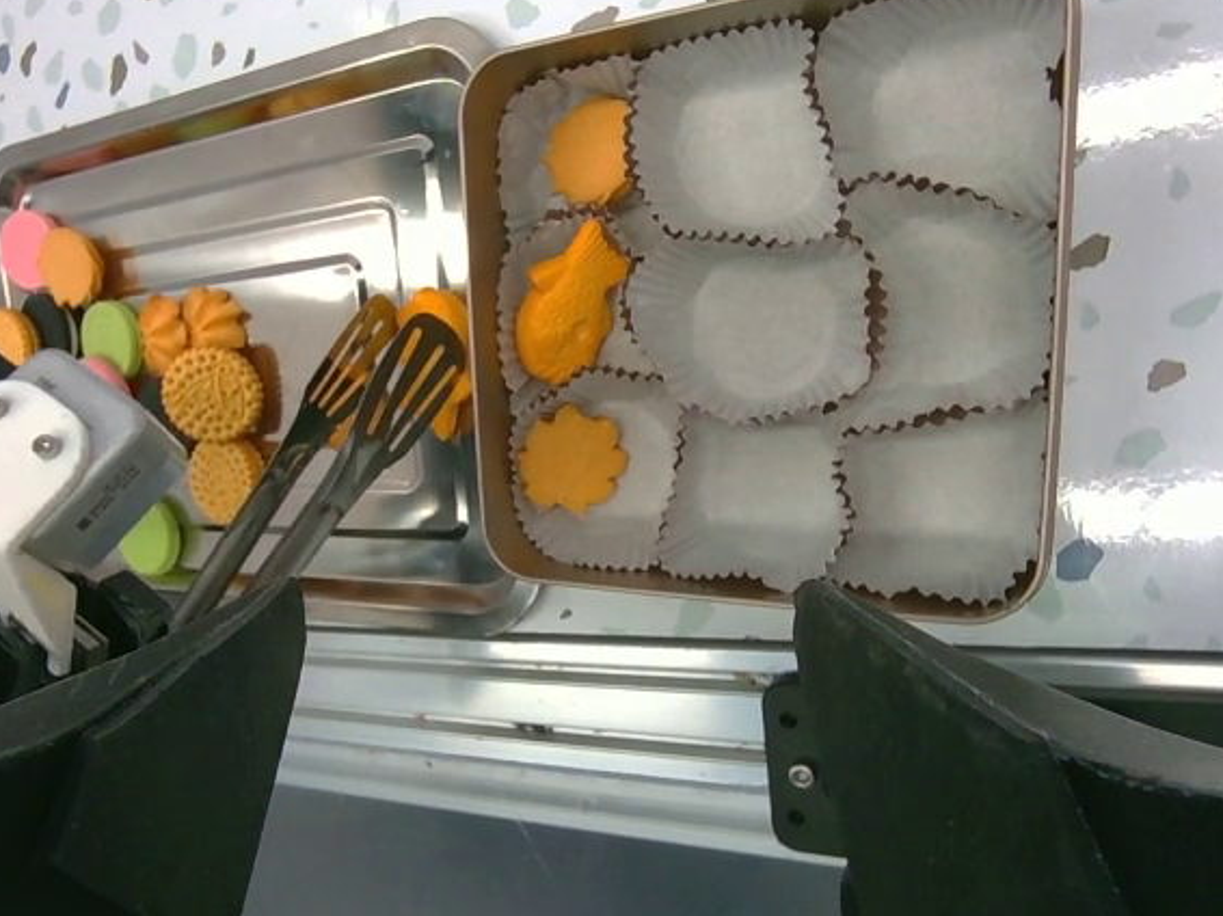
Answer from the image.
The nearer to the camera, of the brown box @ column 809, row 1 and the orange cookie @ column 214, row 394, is the brown box.
